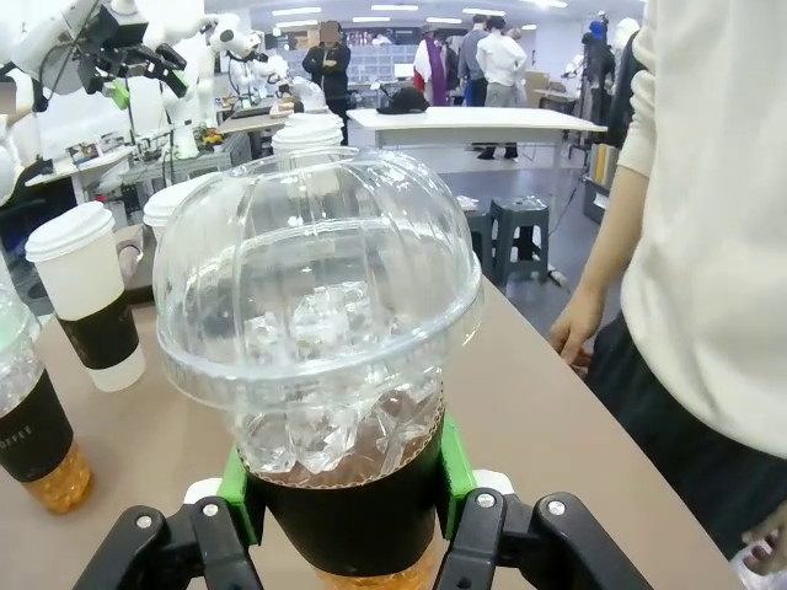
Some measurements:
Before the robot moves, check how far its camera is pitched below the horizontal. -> About 30°
